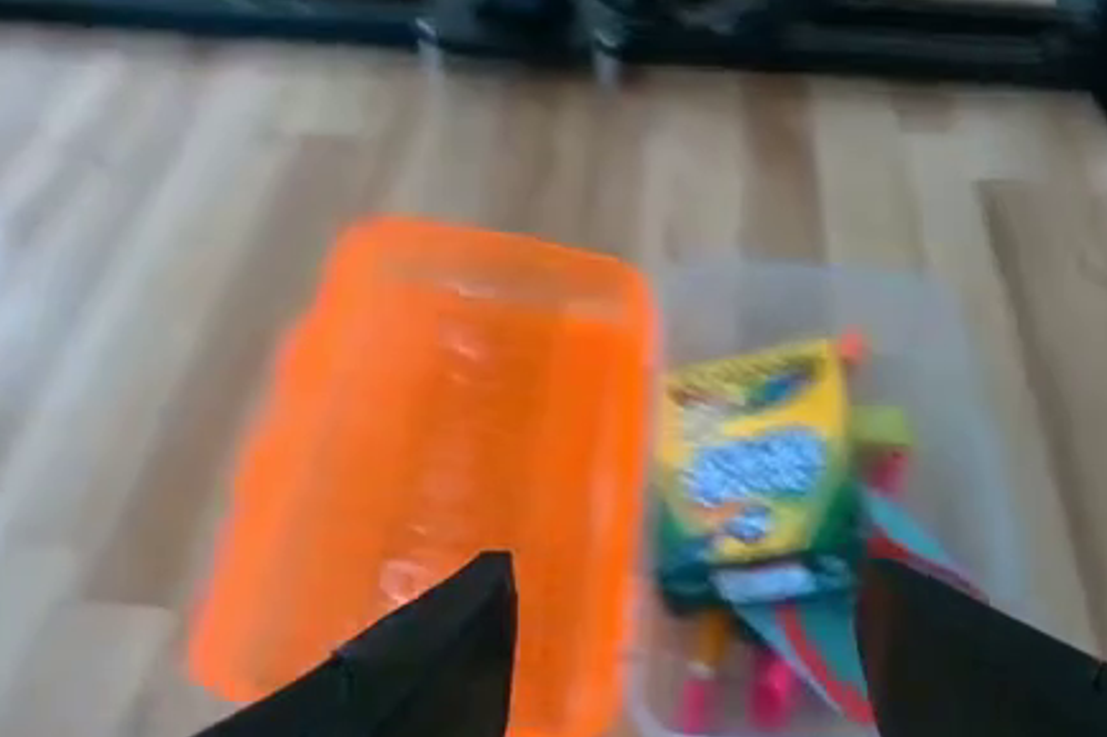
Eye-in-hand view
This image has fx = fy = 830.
Planning a pinch grasp on the yellow-green crayon pack: how wide is it? Roughly is fine. Answer: 3 in
Nearer to camera: the orange lid, or the yellow-green crayon pack? Answer: the yellow-green crayon pack
The orange lid seen at column 445, row 445 from the yellow-green crayon pack seen at column 751, row 462, distance? Roughly is fine. Answer: 5 in
